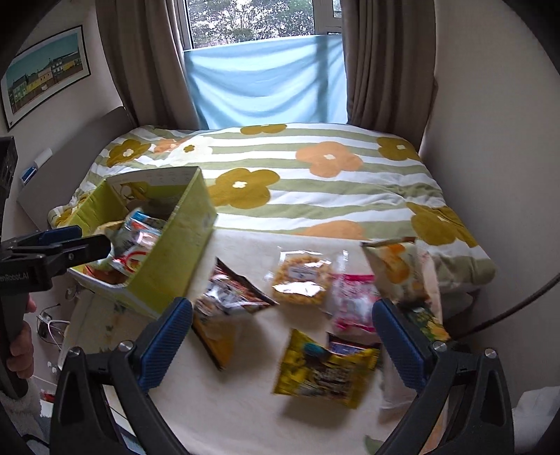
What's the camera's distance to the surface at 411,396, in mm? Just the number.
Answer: 177
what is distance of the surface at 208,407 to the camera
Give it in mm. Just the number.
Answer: 214
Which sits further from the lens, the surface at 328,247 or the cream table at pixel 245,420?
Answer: surface at 328,247
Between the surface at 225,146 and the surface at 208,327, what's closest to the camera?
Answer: surface at 208,327
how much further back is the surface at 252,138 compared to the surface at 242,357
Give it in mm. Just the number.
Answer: 764
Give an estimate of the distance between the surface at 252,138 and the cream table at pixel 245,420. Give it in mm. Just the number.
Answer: 1121
